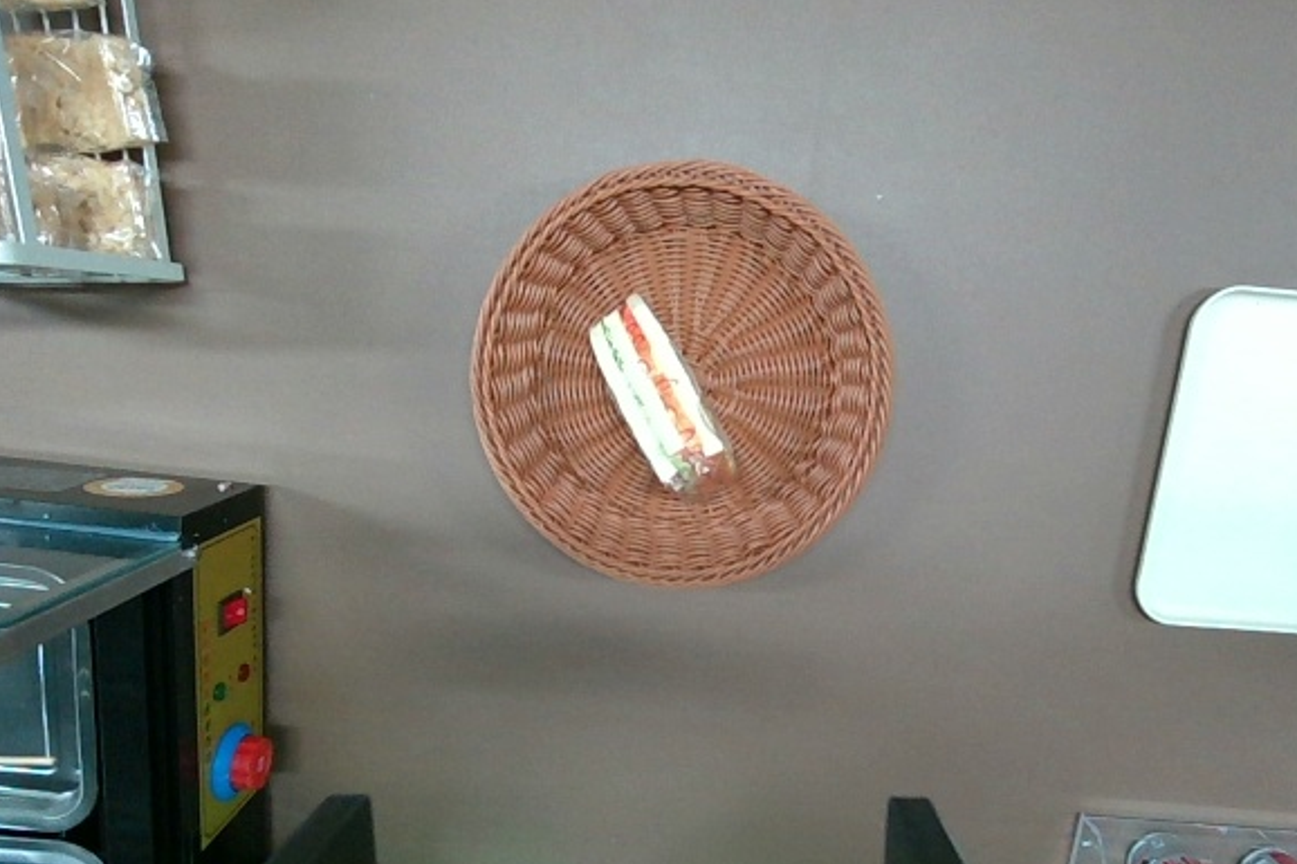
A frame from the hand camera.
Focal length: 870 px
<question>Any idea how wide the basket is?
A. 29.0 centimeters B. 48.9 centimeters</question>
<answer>A</answer>
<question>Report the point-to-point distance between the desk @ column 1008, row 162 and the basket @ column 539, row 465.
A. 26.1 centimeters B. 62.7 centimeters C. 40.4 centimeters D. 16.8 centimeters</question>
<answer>C</answer>
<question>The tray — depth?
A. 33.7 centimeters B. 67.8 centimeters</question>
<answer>B</answer>
